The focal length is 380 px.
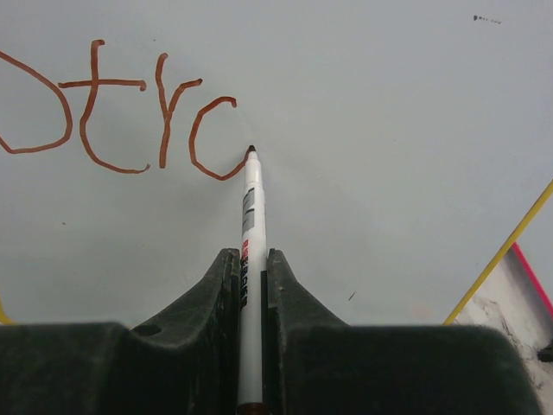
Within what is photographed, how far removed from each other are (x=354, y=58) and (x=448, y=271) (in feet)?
0.603

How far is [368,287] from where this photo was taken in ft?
0.924

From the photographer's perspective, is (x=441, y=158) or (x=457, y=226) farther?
(x=457, y=226)

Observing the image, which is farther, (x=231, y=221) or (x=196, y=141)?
(x=231, y=221)

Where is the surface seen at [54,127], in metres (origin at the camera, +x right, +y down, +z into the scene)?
(-0.106, -0.038, 0.176)

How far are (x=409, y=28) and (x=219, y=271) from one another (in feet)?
0.460

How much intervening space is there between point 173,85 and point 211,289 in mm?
111

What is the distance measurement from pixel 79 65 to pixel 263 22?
3.25 inches

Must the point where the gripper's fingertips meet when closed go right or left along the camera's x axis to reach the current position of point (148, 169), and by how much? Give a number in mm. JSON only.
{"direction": "left", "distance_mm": 60}

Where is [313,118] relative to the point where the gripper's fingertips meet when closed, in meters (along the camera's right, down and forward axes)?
(0.027, -0.065, 0.043)

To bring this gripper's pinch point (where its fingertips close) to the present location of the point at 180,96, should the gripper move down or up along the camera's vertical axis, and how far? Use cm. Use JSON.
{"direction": "up", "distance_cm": 7.2}

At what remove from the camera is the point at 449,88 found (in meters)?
0.192

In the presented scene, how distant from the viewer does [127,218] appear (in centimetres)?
21.4

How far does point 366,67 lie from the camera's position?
0.590 ft

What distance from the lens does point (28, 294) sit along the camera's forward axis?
0.236 m

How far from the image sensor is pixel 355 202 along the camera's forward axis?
0.754 feet

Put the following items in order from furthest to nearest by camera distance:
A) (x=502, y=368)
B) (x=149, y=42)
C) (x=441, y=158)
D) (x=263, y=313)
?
(x=441, y=158) > (x=149, y=42) > (x=263, y=313) > (x=502, y=368)

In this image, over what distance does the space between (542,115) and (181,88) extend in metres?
0.196

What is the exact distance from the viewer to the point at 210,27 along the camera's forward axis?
0.523ft

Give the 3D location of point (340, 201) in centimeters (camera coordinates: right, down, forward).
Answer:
(3.9, -0.3, 22.8)

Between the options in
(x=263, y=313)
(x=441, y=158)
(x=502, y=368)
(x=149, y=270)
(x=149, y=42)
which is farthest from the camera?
(x=149, y=270)

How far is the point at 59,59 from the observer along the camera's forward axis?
0.520ft

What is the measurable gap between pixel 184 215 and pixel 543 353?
0.398m

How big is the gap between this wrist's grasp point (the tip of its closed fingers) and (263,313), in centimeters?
3.6

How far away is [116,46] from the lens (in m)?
0.159

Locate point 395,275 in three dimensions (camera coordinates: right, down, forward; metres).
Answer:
(0.087, 0.050, 0.277)
